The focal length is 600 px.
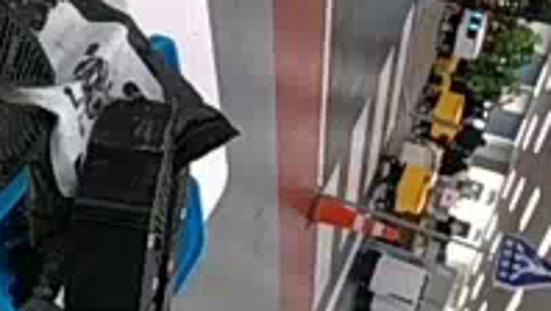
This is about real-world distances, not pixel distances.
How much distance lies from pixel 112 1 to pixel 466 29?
7.981 meters

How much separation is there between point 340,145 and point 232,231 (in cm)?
232.3

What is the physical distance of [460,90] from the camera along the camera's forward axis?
26.367 ft

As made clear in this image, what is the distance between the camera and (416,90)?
8002 millimetres

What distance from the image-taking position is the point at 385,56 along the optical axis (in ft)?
21.030

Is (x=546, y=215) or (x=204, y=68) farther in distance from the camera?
(x=546, y=215)

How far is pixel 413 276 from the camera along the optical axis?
7.851 meters

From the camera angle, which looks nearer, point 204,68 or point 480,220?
point 204,68

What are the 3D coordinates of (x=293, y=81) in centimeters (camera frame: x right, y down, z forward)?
(10.6, -45.9, 369.1)

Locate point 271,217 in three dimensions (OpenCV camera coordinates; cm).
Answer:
(-3.7, 42.1, 421.1)

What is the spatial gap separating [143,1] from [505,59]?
8.010 metres

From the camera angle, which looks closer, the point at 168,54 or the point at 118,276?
the point at 118,276

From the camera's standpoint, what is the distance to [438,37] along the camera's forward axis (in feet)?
26.475

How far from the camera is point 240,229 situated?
3662 millimetres

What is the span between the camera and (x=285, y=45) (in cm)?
334.5

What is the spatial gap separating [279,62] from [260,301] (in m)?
2.061

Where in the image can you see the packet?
(101, 70)

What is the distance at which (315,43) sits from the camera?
152.43 inches
